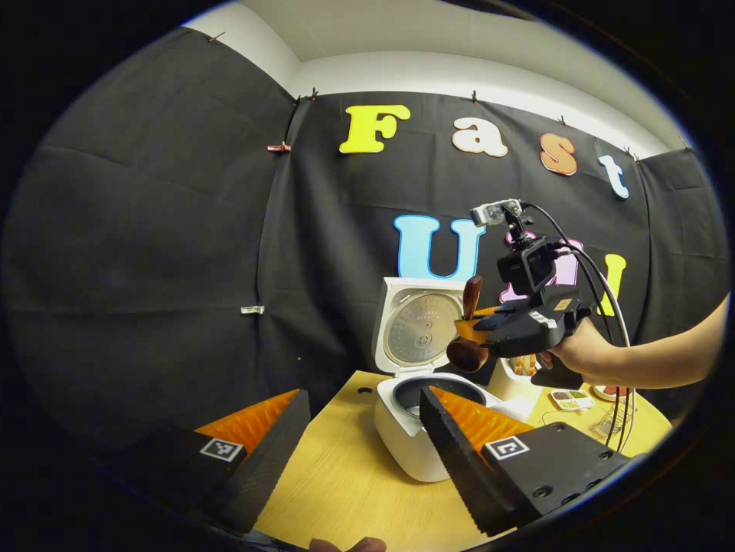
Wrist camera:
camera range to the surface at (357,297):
33.9 in
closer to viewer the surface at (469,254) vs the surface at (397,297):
the surface at (397,297)
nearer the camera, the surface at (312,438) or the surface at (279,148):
the surface at (312,438)
